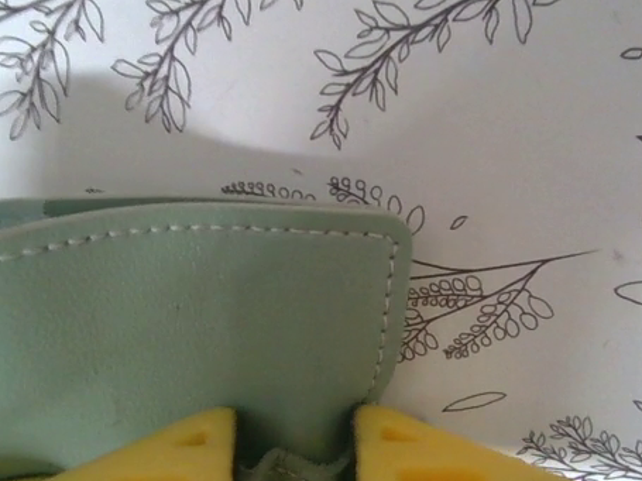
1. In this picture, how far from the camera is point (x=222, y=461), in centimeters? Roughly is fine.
About 8 cm.
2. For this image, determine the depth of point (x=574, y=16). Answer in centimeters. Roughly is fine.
About 8 cm.
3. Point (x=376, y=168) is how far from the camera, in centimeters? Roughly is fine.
About 9 cm.
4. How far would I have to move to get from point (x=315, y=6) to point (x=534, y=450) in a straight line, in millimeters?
About 85 mm.
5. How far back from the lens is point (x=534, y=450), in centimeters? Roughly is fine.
About 10 cm.
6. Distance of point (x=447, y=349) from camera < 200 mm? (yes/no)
Yes.
